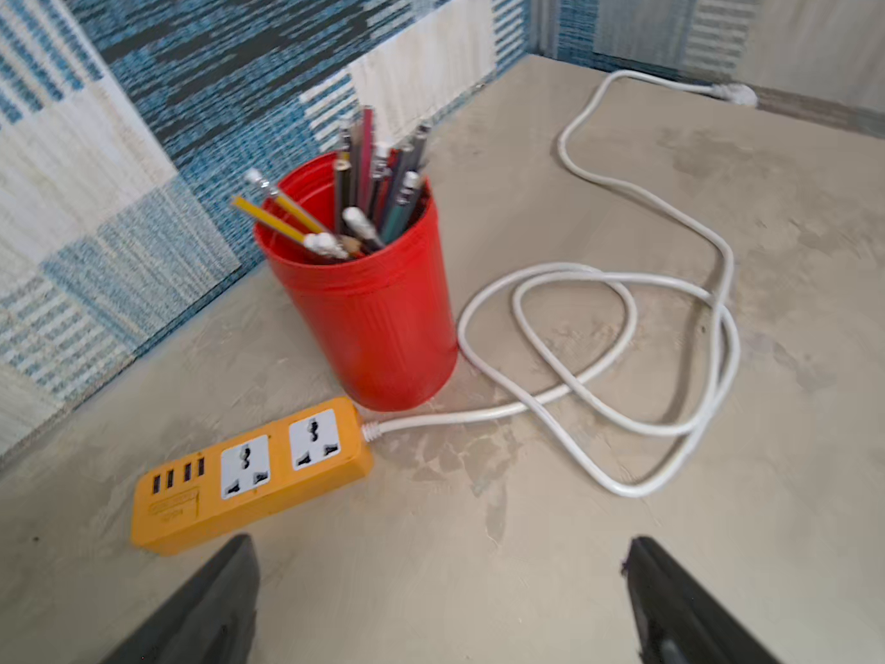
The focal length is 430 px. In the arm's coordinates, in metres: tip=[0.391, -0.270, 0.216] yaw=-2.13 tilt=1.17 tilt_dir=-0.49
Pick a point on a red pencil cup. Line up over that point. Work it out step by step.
Red pencil cup: at (371, 303)
Spot straight below the gripper: (502, 643)
Gap right in the picture ≈ -0.055 m
Gap up in the picture ≈ 0.138 m
Picture right, in the arm's axes = (cos(yaw), sin(yaw)) = (cos(-2.13), sin(-2.13)) = (-0.531, -0.848)
Picture up, in the arm's axes = (-sin(yaw), cos(yaw)) = (0.848, -0.531)
Move = gap right × picture right + gap up × picture up = -0.055 × (-0.531, -0.848) + 0.138 × (0.848, -0.531) = (0.146, -0.027) m
Target = tip + move = (0.391, -0.270) + (0.146, -0.027) = (0.537, -0.297) m
Distance to move = √(0.146² + (-0.027)²) = 0.148 m
Lined up already (within 0.02 m)? 0.148 ≥ 0.02, so no
